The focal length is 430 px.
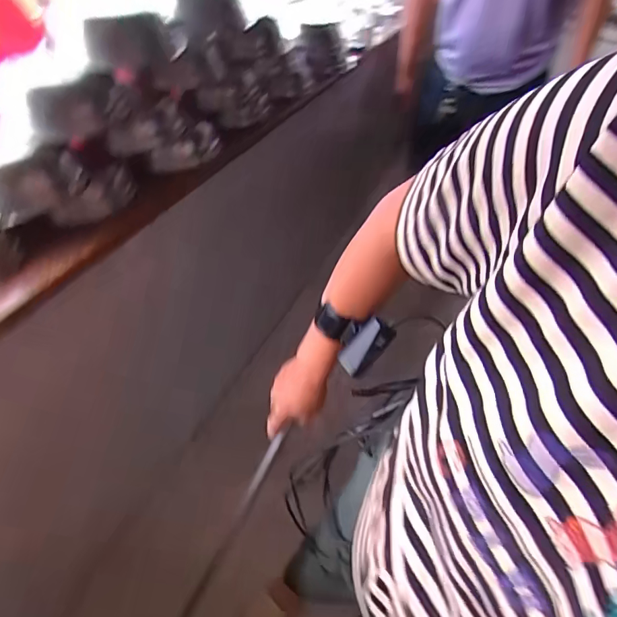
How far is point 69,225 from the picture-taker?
0.683 metres

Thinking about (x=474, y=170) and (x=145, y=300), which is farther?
(x=145, y=300)

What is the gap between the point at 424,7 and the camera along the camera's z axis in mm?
1381

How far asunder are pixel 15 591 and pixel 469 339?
1.066 m

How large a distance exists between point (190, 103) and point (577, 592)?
84.1 centimetres

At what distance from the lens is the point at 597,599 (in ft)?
0.605

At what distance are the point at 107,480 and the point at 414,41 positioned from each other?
5.310 ft

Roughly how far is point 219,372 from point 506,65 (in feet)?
4.551

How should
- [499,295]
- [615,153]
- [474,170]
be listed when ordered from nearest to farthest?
[615,153] < [499,295] < [474,170]

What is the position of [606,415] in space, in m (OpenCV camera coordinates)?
(0.129, 0.046, 0.185)

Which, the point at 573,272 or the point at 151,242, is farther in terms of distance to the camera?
the point at 151,242

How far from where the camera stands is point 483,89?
148.7 cm

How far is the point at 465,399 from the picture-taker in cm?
24.6

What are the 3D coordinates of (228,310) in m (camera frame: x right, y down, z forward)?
(-0.167, 0.005, 0.886)

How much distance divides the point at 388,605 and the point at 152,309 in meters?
0.703

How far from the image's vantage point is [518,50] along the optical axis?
1.418 m

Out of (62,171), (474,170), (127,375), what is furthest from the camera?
(127,375)

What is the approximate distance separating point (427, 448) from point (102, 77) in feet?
2.483

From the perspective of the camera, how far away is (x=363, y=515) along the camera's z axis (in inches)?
16.69

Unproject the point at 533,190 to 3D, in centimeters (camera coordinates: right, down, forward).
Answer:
(11.7, -6.1, 22.2)

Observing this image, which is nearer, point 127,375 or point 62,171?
point 62,171

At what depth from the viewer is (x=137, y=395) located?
964 millimetres

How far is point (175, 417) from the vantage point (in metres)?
0.996
